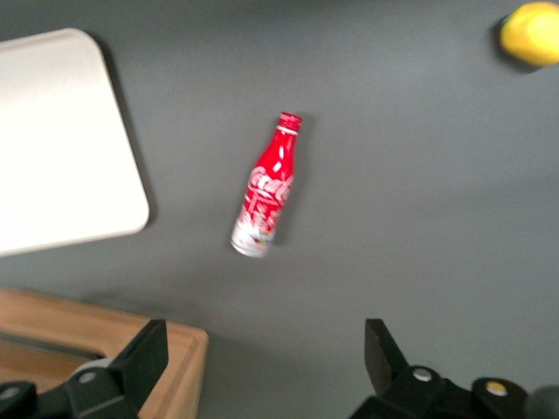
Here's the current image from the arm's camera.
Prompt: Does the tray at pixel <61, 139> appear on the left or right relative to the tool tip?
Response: Left!

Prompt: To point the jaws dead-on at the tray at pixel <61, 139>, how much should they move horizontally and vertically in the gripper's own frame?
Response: Go 11.5 inches to the left and 4.3 inches up.

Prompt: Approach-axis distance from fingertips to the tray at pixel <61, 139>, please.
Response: 12.2 inches more.

